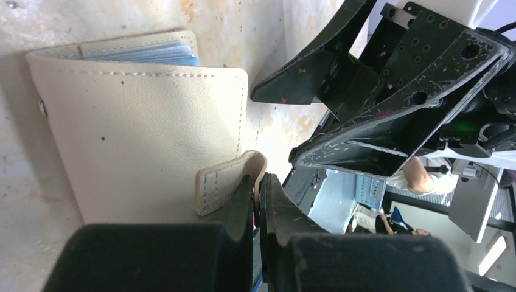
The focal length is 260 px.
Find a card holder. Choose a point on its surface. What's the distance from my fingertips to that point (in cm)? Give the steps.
Where the fingertips would meet: pixel (262, 180), depth ≈ 14.9 cm
Card holder: pixel (147, 118), depth ≈ 9.1 cm
Forward = object depth - fingertip depth = 9.1 - 14.9 = -5.8 cm
Right of the fingertips ≈ -4.0 cm
Down from the fingertips ≈ -2.9 cm
Total distance = √(forward² + right² + down²) = √((-5.8)² + (-4.0)² + (-2.9)²) = 7.6 cm
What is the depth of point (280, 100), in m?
0.217
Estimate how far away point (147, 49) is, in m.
0.117
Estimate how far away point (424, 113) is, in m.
0.165
